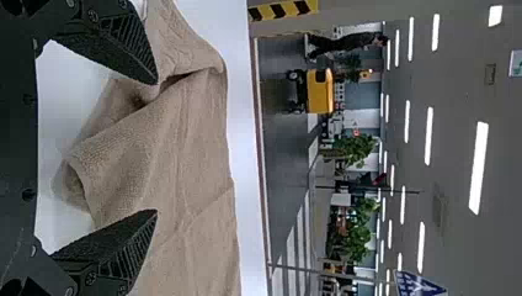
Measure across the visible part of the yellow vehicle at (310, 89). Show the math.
Physical span ≈ 72.4 cm
Endpoints: (310, 69), (310, 112)
Span in the image = 112 - 69 = 43 px
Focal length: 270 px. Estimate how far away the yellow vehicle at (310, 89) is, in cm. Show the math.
Distance from the camera = focal length · physical span / span in the image = 270 · 72.4 / 43 = 454.6 cm
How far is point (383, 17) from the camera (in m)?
2.37
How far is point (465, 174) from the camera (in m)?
4.04
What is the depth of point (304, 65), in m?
6.29
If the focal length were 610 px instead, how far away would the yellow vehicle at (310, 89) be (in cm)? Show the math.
Distance from the camera = focal length · physical span / span in the image = 610 · 72.4 / 43 = 1027.1 cm
